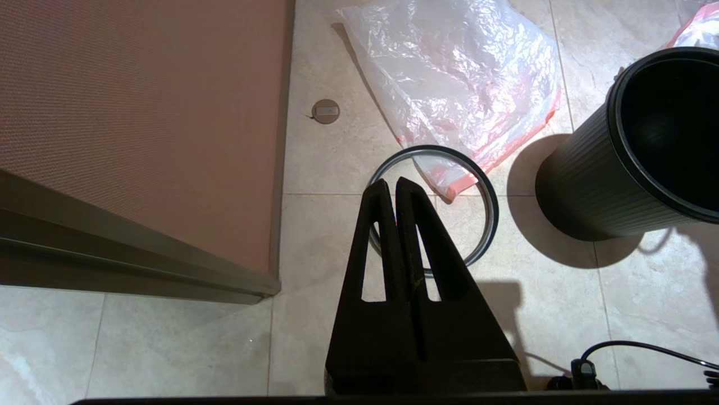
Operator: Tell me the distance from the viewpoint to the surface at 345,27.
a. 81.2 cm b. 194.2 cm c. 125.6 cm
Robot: a. 81.2 cm
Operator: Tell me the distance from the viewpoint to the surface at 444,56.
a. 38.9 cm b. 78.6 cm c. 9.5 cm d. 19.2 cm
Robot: b. 78.6 cm
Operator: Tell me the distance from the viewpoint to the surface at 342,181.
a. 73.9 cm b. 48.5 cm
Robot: a. 73.9 cm
